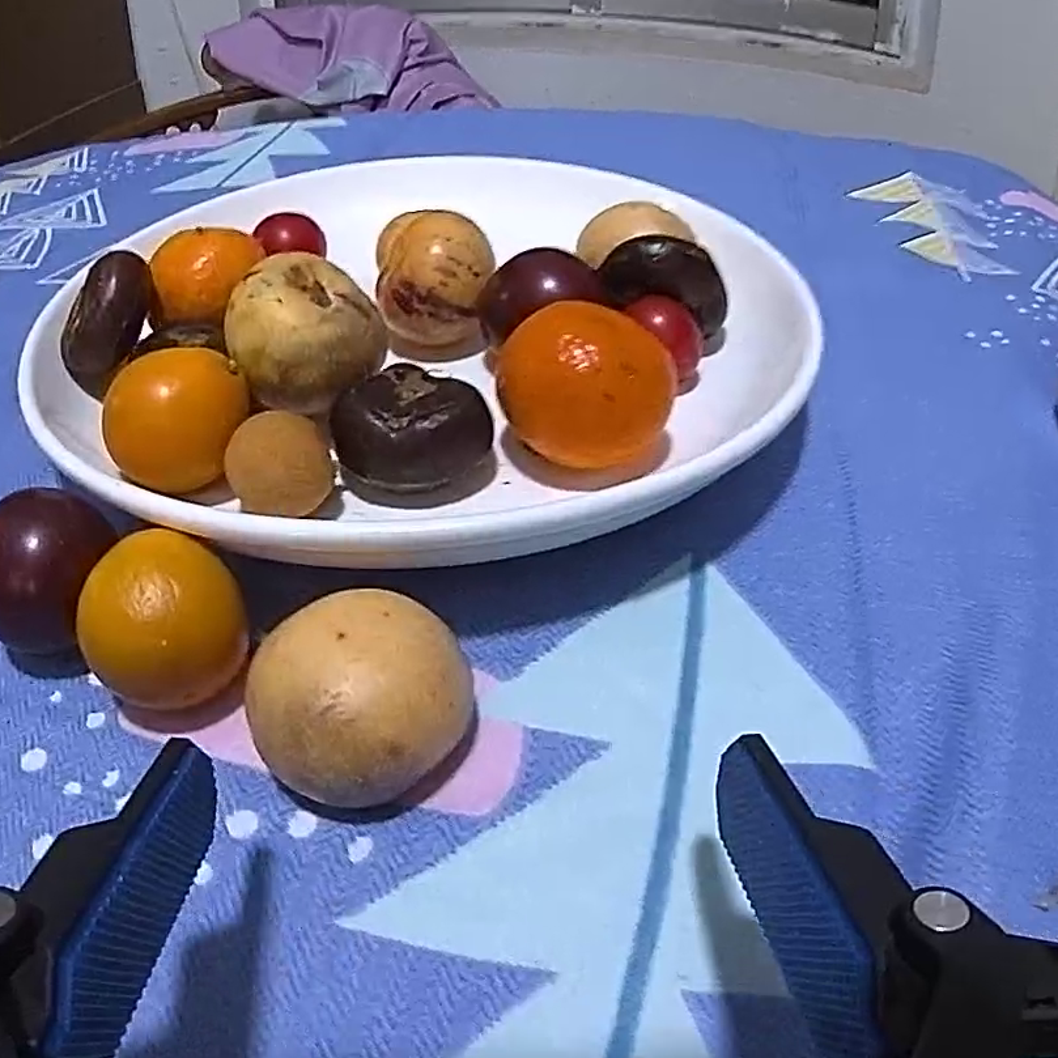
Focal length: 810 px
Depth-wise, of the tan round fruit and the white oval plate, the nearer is the tan round fruit.
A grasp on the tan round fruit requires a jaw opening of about 44 mm.
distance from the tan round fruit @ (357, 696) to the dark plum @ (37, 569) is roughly 82 mm
